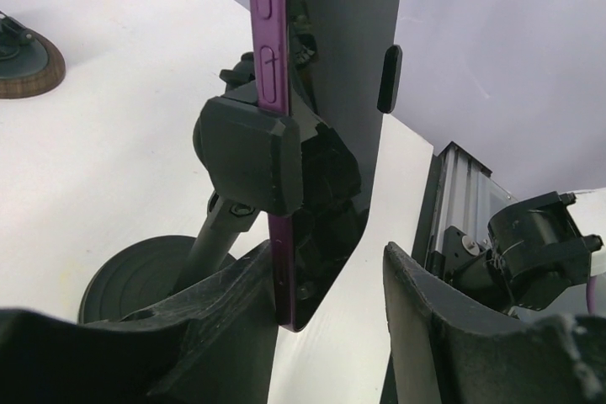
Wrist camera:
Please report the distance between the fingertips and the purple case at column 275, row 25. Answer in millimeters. Roughly 94 mm.
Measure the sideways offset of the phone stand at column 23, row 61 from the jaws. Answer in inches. 10 in left to line up with the phone stand at column 23, row 61.
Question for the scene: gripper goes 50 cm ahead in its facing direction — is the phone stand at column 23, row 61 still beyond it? No.
